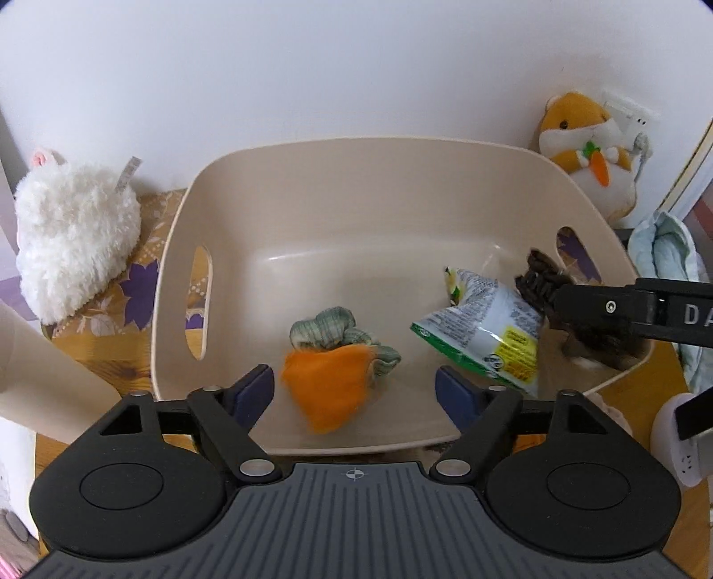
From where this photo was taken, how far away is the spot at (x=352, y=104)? Around 332 millimeters
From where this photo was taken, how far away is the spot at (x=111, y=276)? Around 270 millimeters
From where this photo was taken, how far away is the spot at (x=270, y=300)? Around 278 millimeters
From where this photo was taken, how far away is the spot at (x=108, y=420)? Around 69 millimeters
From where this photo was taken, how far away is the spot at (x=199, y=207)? Around 212 millimeters
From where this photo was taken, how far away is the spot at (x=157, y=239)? Around 308 millimeters
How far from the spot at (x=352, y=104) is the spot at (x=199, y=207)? Around 222 millimeters
